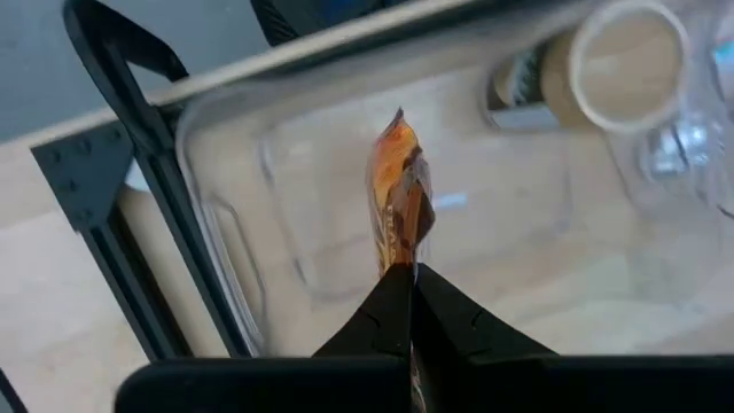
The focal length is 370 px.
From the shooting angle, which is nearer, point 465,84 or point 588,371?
point 588,371

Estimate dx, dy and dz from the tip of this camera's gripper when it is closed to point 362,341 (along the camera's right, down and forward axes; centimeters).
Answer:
(-1.1, 0.3, -4.7)

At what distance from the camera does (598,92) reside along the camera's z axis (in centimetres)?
16.6

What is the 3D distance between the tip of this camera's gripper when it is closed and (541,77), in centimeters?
13.8

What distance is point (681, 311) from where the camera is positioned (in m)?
0.328

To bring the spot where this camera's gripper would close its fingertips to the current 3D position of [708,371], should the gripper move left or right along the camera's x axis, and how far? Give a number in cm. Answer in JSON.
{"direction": "right", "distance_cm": 2.2}

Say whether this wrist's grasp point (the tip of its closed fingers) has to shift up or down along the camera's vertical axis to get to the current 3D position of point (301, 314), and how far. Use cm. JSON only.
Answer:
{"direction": "down", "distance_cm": 6.4}

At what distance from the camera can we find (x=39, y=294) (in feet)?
0.878

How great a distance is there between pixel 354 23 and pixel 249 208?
0.147m

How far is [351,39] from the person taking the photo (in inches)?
9.43

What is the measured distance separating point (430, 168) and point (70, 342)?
30.2 cm

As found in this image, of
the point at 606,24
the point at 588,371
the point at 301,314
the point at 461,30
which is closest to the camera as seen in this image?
the point at 588,371

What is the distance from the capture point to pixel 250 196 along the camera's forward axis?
0.271 meters

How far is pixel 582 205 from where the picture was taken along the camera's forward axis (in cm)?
29.7

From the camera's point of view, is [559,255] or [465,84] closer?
[465,84]

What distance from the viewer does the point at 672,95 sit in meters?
0.166

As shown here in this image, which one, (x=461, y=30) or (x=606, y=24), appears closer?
(x=606, y=24)

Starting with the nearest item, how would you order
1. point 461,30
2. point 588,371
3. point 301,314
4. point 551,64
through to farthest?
1. point 588,371
2. point 551,64
3. point 461,30
4. point 301,314

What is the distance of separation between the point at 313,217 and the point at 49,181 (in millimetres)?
170

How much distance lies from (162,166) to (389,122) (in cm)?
15.8

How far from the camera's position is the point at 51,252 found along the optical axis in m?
0.259

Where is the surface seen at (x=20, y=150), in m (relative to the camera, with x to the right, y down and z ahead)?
(-0.235, -0.040, 0.247)

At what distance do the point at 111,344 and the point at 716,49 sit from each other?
1.668 ft

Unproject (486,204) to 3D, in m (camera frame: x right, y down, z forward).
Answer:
(0.091, -0.004, 0.289)

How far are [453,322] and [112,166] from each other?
0.251 metres

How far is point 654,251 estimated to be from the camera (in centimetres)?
31.2

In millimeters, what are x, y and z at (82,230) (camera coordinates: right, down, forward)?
(-190, 13, 242)
